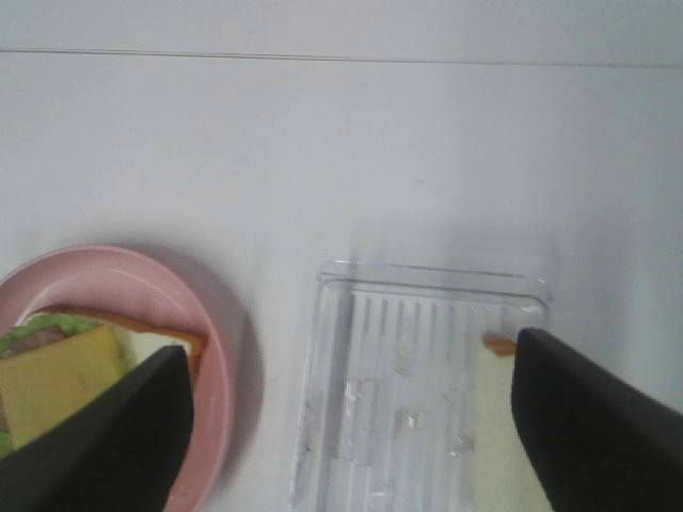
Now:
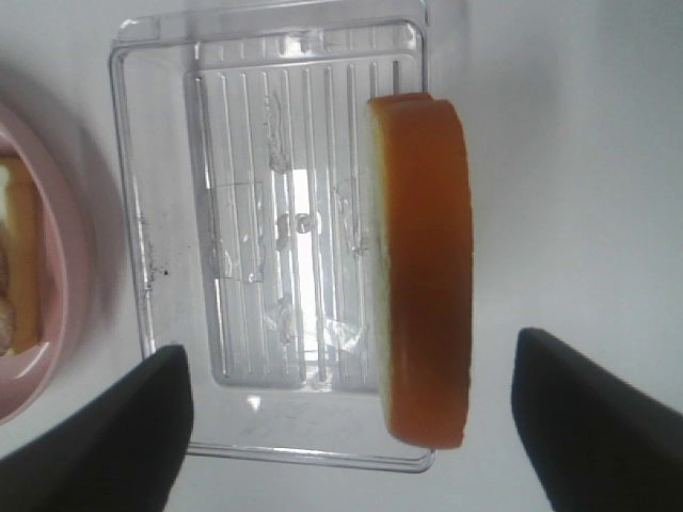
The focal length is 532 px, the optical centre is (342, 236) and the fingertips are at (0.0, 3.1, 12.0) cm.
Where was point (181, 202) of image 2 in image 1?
[324, 390]
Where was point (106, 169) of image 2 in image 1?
[257, 352]
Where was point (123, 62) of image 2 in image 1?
[323, 286]
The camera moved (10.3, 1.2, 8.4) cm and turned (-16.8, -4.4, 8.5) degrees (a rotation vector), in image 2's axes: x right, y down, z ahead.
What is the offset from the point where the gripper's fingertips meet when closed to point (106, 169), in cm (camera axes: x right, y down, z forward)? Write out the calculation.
Same point in image 1: (257, 352)
Lens distortion: small
Corrected for the turn = (257, 352) rotated by (16.8, 4.4, -8.5) degrees = (306, 202)
Disparity in x = 306 - 106 = 200 px
Pixels from centre = 306 - 342 = -36 px
Depth = (focal length · move right - pixels from centre · move ahead) / disparity = (532 · 10.3 - (-36) · 8.4) / 200 = (5479.6 - (-302.4)) / 200 = 5782 / 200 = 28.9 cm
Right of the camera = (x - centre x) · depth / focal length = (106 - 342) · 28.9 / 532 = -12.8 cm
Down from the camera = (y - centre y) · depth / focal length = (169 - 236) · 28.9 / 532 = -3.6 cm
From the fingertips = (right, down, depth) - fingertips = (-12.8, -3.6, 28.9) - (0.0, 3.1, 12.0) = (-12.8, -6.7, 16.9) cm
Would the fingertips close on that exact spot? no
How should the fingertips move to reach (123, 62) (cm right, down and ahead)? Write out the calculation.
Same point in image 1: (323, 286)
Lens distortion: small
Corrected for the turn = (323, 286) rotated by (16.8, 4.4, -8.5) degrees = (360, 128)
Disparity in x = 360 - 123 = 237 px
Pixels from centre = 360 - 342 = 18 px
Depth = (focal length · move right - pixels from centre · move ahead) / disparity = (532 · 10.3 - 18 · 8.4) / 237 = (5479.6 - 151.2) / 237 = 5328.4 / 237 = 22.5 cm
Right of the camera ≈ -9.1 cm
Down from the camera ≈ -7.3 cm
From the fingertips = (right, down, depth) - fingertips = (-9.1, -7.3, 22.5) - (0.0, 3.1, 12.0) = (-9.1, -10.4, 10.5) cm
Would the fingertips close on that exact spot? no
